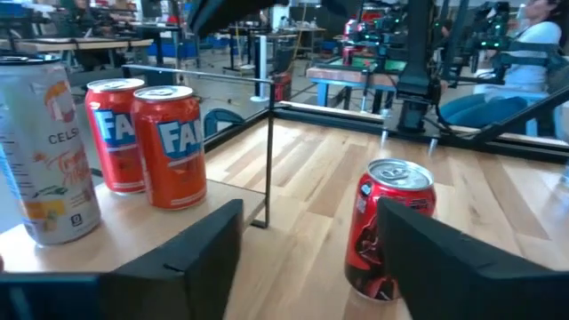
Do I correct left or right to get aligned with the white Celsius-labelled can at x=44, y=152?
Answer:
Left, judging by the image.
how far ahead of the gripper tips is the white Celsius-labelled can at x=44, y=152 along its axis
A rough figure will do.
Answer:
11 cm from the fingertips.
